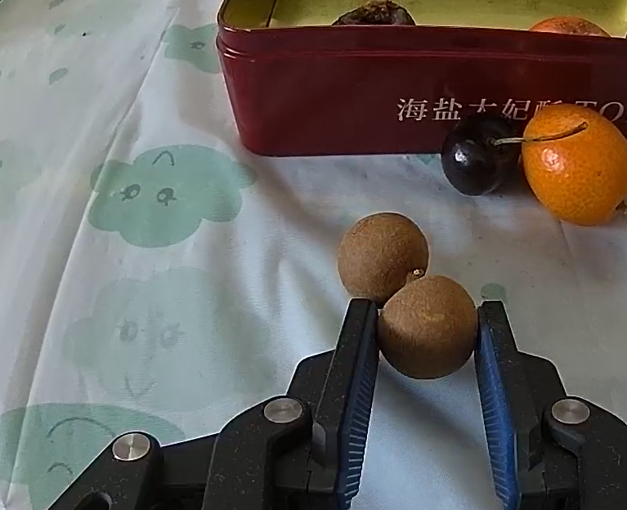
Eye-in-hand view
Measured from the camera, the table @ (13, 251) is 168 millimeters away.
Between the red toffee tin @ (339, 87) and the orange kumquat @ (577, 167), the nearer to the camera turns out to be the orange kumquat.
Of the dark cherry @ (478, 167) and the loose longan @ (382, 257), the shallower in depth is the loose longan.
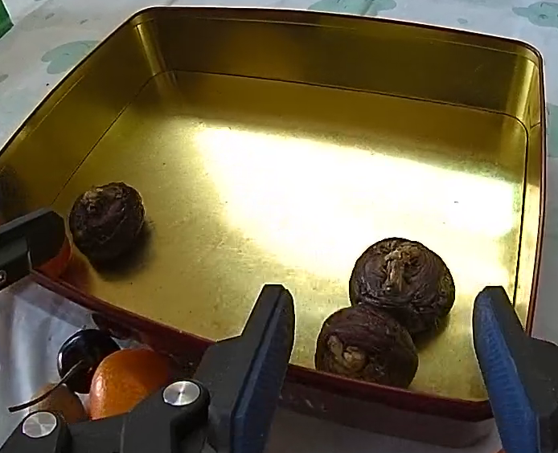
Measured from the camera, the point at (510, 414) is 78 millimeters away.
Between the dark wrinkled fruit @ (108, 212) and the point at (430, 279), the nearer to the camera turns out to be the point at (430, 279).
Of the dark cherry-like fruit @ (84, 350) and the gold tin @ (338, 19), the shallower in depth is the dark cherry-like fruit.
